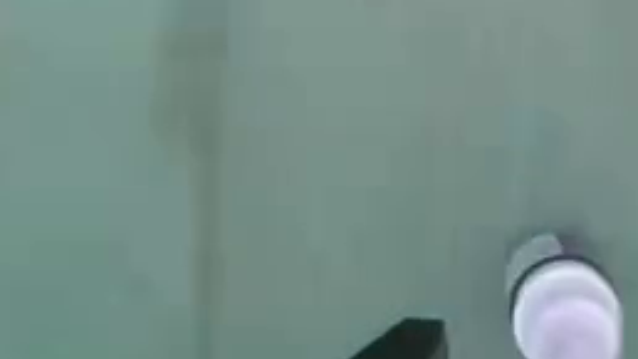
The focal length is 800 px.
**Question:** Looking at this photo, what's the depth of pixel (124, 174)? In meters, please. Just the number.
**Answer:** 0.169

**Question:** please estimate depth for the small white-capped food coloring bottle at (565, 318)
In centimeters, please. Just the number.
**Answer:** 12.3

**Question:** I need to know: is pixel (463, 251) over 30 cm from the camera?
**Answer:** no

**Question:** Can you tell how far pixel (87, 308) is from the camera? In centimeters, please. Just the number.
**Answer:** 17.4

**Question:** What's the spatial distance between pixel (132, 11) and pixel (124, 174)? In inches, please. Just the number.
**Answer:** 1.2

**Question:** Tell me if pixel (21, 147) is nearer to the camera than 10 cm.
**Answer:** no

